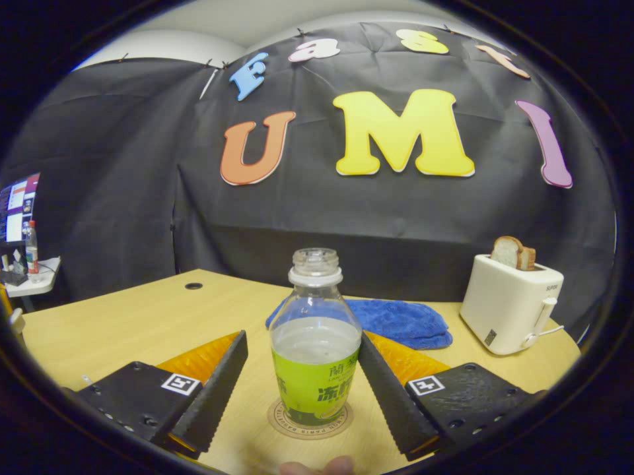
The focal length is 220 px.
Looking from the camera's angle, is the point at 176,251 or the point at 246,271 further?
the point at 176,251

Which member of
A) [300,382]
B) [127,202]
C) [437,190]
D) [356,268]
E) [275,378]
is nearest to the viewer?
[300,382]

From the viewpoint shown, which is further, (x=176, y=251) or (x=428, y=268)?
(x=176, y=251)

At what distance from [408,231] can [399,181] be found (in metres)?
0.136

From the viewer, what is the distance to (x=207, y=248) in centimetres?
77.5

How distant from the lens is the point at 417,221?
457 mm

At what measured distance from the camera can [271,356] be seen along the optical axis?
28.0 centimetres

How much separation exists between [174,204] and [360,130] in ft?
3.067

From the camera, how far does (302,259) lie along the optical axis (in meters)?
0.131

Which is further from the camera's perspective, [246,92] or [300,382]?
[246,92]

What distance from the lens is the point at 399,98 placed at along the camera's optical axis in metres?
0.443

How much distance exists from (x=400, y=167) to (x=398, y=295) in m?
0.368

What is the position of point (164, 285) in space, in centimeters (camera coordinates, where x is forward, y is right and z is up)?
(52.5, -47.8, -17.0)

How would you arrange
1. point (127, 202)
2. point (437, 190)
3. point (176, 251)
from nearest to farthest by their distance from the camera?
1. point (437, 190)
2. point (127, 202)
3. point (176, 251)

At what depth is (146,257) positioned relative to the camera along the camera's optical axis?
757 mm

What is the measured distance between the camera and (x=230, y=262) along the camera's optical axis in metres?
0.715

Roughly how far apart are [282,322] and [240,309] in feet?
1.237

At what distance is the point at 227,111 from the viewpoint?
766mm

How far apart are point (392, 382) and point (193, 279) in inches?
27.99

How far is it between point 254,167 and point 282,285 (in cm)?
45.2

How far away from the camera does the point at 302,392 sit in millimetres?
111

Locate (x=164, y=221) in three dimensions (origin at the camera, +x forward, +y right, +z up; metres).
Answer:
(0.840, -0.747, 0.093)

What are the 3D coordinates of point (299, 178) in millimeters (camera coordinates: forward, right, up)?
(583, -48, 192)
